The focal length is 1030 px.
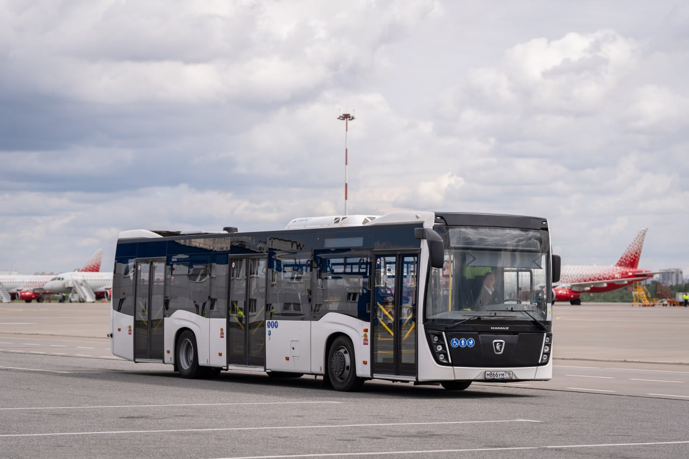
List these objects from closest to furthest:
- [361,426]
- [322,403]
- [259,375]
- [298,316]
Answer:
[361,426], [322,403], [298,316], [259,375]

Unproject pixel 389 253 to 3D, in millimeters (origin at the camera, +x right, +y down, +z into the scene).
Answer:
(778, 405, 17562)

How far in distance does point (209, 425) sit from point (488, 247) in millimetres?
6305

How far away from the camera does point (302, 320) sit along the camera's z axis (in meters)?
19.1

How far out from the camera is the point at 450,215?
56.2 feet

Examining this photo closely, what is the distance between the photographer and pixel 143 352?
23031 millimetres

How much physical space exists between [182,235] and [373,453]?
42.2ft

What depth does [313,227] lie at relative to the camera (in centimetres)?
1948

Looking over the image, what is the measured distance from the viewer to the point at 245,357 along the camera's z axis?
66.8 ft

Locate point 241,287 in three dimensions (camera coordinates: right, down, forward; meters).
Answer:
(-2.07, 1.16, 20.66)

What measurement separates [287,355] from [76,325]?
37436 millimetres

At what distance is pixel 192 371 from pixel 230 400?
526 cm

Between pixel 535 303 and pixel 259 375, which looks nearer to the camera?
pixel 535 303

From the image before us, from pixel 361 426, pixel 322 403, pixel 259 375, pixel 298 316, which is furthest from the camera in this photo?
pixel 259 375

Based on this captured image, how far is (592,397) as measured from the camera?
17375 millimetres

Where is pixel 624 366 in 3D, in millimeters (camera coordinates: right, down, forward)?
(6943, 3395, 25500)

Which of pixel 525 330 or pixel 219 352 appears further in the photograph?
pixel 219 352

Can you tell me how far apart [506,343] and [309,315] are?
3.90m

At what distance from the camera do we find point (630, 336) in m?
41.0

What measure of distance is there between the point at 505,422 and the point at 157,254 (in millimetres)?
11630

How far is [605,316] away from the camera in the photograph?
6894 centimetres

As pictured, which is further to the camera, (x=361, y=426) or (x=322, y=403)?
(x=322, y=403)

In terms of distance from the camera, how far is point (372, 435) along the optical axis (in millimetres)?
11977
